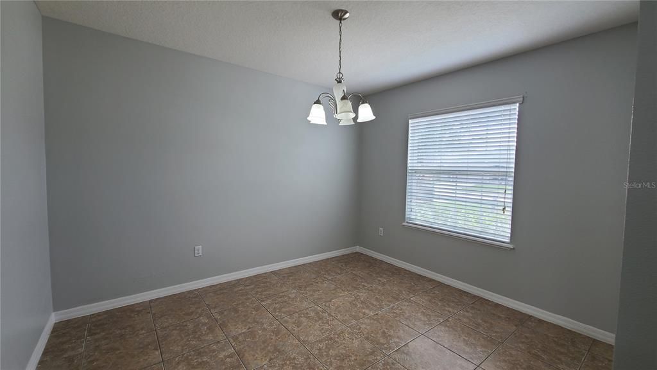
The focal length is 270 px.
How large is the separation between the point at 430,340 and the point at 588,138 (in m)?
2.19

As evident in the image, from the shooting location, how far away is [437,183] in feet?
11.2

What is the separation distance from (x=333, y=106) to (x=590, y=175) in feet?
7.50

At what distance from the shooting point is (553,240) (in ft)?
8.21

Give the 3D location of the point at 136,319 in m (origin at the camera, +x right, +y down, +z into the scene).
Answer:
(-1.71, 1.20, 2.39)

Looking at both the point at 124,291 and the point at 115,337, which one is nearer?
the point at 115,337

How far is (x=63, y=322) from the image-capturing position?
2334 mm

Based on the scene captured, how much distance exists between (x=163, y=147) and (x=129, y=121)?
37 centimetres

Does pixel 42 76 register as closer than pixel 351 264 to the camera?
Yes

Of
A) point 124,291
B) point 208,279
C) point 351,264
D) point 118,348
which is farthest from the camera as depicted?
point 351,264

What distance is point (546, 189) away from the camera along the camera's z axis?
2.54 metres

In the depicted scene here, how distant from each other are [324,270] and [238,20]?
2993 mm

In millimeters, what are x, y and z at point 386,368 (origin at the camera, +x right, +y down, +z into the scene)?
(403, 1272, 1859)

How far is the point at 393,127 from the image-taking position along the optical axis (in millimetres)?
3932

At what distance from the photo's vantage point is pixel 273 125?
11.5 feet

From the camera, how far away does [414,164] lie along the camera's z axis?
3.67 m

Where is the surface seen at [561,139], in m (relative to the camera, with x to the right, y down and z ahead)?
(2.13, -0.41, 2.45)

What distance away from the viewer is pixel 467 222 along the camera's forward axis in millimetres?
3105

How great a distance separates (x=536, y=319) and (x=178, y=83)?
14.0ft

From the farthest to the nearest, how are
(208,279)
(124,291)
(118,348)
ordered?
(208,279) → (124,291) → (118,348)

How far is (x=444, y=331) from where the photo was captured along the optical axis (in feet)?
7.56

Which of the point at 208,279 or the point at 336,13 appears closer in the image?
the point at 336,13

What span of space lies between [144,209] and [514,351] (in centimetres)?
352
